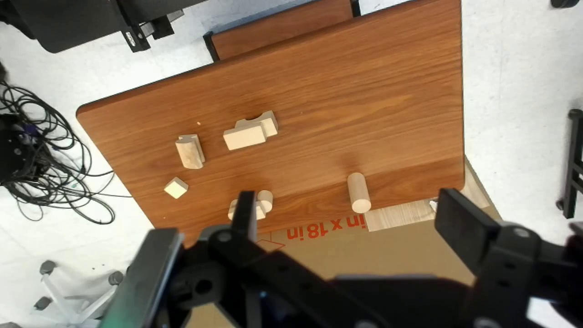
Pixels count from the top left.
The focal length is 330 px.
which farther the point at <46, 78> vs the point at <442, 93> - the point at <46, 78>
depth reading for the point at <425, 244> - 590 millimetres
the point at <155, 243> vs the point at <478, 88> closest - the point at <155, 243>
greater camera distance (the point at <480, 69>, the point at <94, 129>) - the point at <480, 69>
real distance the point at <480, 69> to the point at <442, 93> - 898 millimetres
